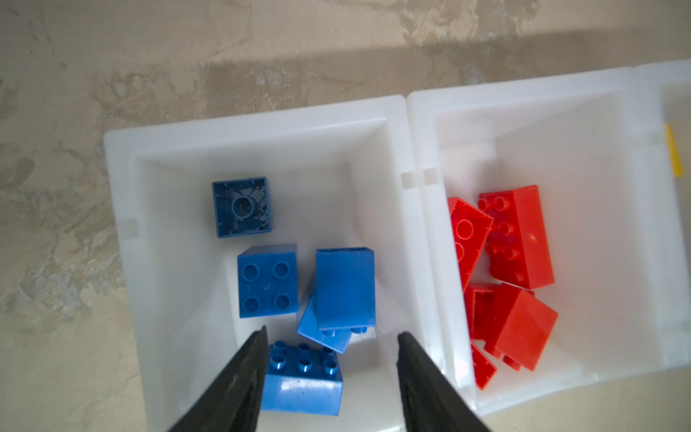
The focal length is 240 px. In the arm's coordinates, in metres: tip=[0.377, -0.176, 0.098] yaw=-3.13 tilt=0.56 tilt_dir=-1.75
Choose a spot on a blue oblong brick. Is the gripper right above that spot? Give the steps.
Blue oblong brick: at (302, 377)
Spot straight below the gripper: (325, 319)
Offset right in the picture ≈ -0.011 m
Offset up in the picture ≈ -0.036 m
Picture right, in the arm's axes = (cos(yaw), sin(yaw)) = (cos(-3.13), sin(-3.13)) = (-1.000, -0.012)
Picture up, in the arm's axes = (-sin(yaw), cos(yaw)) = (0.012, -1.000)
Move = offset right × picture right + offset up × picture up = -0.011 × (-1.000, -0.012) + (-0.036) × (0.012, -1.000) = (0.011, 0.036) m
Target = tip + move = (0.377, -0.176) + (0.011, 0.036) = (0.388, -0.140) m
Length of the move = √(0.011² + 0.036²) = 0.038 m
Lined up (within 0.02 m)? 0.038 ≥ 0.02, so no
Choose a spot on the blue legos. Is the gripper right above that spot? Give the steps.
Blue legos: at (268, 280)
Spot straight below the gripper: (325, 319)
Offset right in the picture ≈ -0.030 m
Offset up in the picture ≈ 0.018 m
Picture right, in the arm's axes = (cos(yaw), sin(yaw)) = (cos(-3.13), sin(-3.13)) = (-1.000, -0.012)
Picture up, in the arm's axes = (-sin(yaw), cos(yaw)) = (0.012, -1.000)
Move = offset right × picture right + offset up × picture up = -0.030 × (-1.000, -0.012) + 0.018 × (0.012, -1.000) = (0.030, -0.018) m
Target = tip + move = (0.377, -0.176) + (0.030, -0.018) = (0.407, -0.194) m
Length of the move = √(0.030² + (-0.018)²) = 0.035 m
Lined up (within 0.02 m)? 0.035 ≥ 0.02, so no
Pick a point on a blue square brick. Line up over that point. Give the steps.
Blue square brick: at (242, 207)
Spot straight below the gripper: (325, 319)
Offset right in the picture ≈ -0.049 m
Offset up in the picture ≈ 0.057 m
Picture right, in the arm's axes = (cos(yaw), sin(yaw)) = (cos(-3.13), sin(-3.13)) = (-1.000, -0.012)
Picture up, in the arm's axes = (-sin(yaw), cos(yaw)) = (0.012, -1.000)
Move = offset right × picture right + offset up × picture up = -0.049 × (-1.000, -0.012) + 0.057 × (0.012, -1.000) = (0.050, -0.056) m
Target = tip + move = (0.377, -0.176) + (0.050, -0.056) = (0.427, -0.232) m
Length of the move = √(0.050² + (-0.056)²) = 0.075 m
Lined up before moving (within 0.02 m)? 0.075 ≥ 0.02, so no
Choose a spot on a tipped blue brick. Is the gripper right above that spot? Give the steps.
Tipped blue brick: at (344, 288)
Spot straight below the gripper: (325, 319)
Offset right in the picture ≈ 0.010 m
Offset up in the picture ≈ 0.015 m
Picture right, in the arm's axes = (cos(yaw), sin(yaw)) = (cos(-3.13), sin(-3.13)) = (-1.000, -0.012)
Picture up, in the arm's axes = (-sin(yaw), cos(yaw)) = (0.012, -1.000)
Move = offset right × picture right + offset up × picture up = 0.010 × (-1.000, -0.012) + 0.015 × (0.012, -1.000) = (-0.010, -0.015) m
Target = tip + move = (0.377, -0.176) + (-0.010, -0.015) = (0.367, -0.191) m
Length of the move = √((-0.010)² + (-0.015)²) = 0.018 m
Lined up (within 0.02 m)? 0.018 < 0.02, so yes
